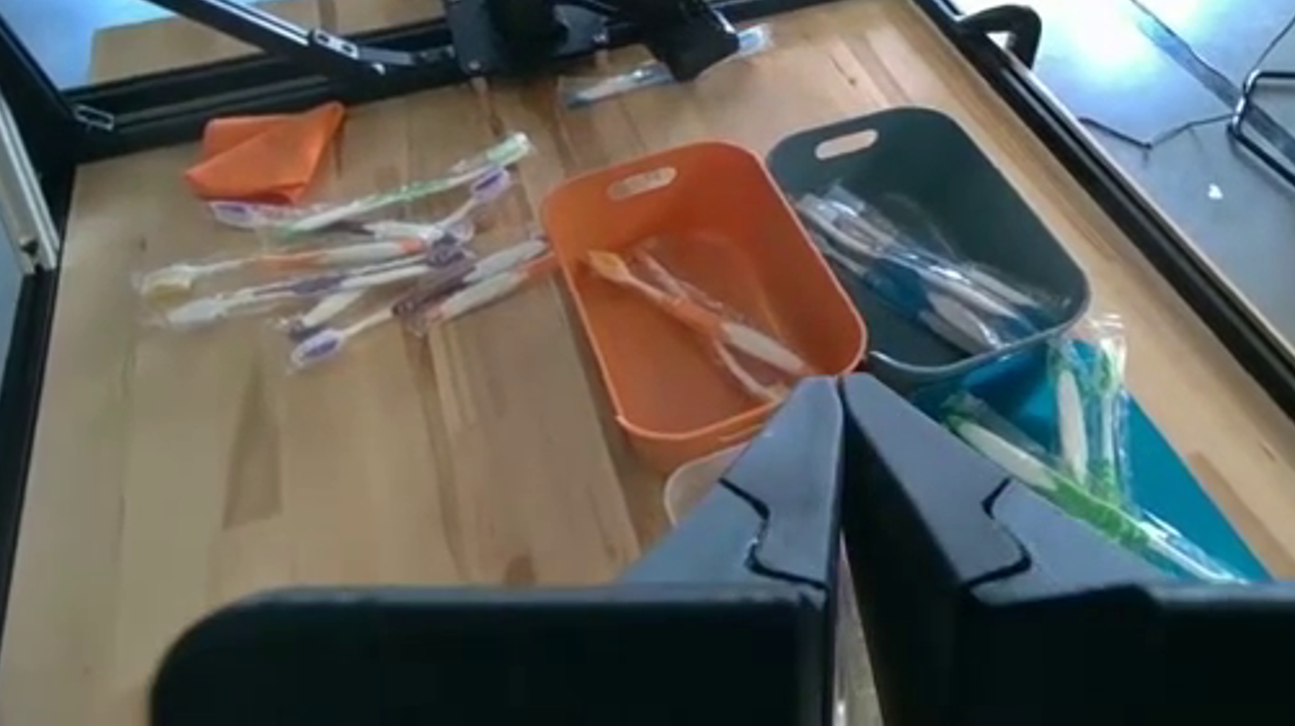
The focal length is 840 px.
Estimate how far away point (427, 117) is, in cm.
68.7
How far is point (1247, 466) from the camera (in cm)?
50.9
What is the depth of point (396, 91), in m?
0.699
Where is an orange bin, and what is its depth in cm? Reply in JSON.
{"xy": [691, 205], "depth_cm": 58.8}
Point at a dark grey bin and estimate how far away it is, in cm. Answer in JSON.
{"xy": [921, 171], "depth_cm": 62.0}
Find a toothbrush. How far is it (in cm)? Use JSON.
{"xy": [681, 308], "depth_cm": 54.4}
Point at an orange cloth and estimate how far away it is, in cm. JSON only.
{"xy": [262, 148], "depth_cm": 63.3}
